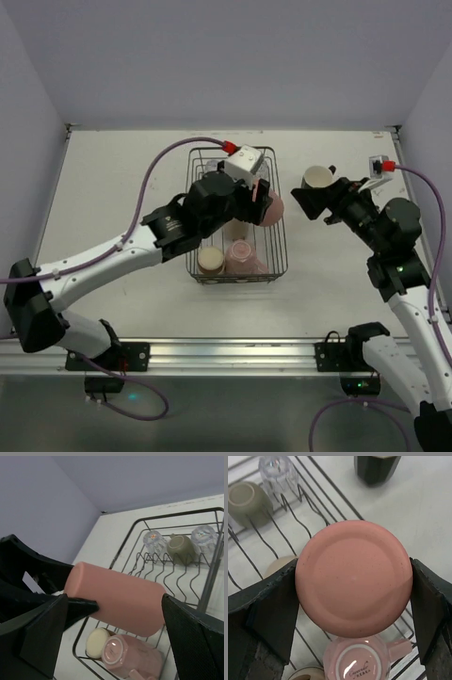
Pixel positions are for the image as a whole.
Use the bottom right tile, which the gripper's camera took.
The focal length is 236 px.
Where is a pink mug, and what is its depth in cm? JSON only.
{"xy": [361, 664], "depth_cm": 24.1}
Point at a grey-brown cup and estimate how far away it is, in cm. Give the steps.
Position in the image: (245, 500)
Edges: (231, 486), (266, 523)
Size in the image = √((266 − 231)² + (523 − 486)²) = 51 px
True size ≈ 7.6 cm
Distance from the camera = focal length × true size ÷ size in the image = 236 × 7.6 ÷ 51 = 35.2 cm
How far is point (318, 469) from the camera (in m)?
0.462
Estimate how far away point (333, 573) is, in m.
0.112
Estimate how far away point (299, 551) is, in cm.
40.6
